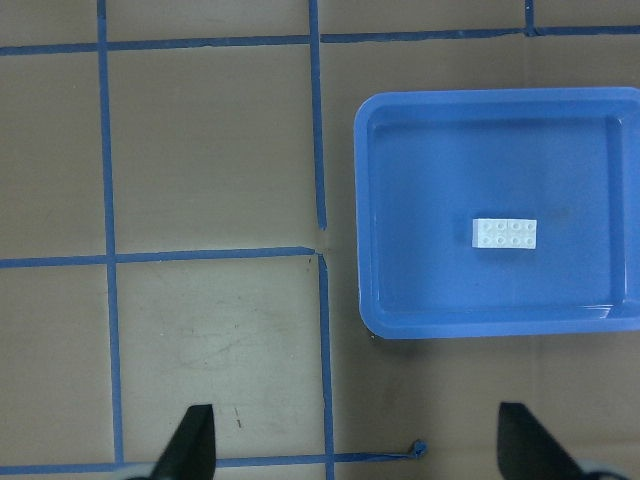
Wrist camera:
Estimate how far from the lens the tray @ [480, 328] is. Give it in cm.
About 50.3 centimetres from the camera.
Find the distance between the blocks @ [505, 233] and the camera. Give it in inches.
Around 20.2 inches.
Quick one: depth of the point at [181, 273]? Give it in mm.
Maybe 531 millimetres.
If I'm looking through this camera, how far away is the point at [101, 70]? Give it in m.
0.529 metres, roughly.
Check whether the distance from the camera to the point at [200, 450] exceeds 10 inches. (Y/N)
N
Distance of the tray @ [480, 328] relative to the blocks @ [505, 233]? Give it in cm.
Somewhere around 10.8 centimetres.
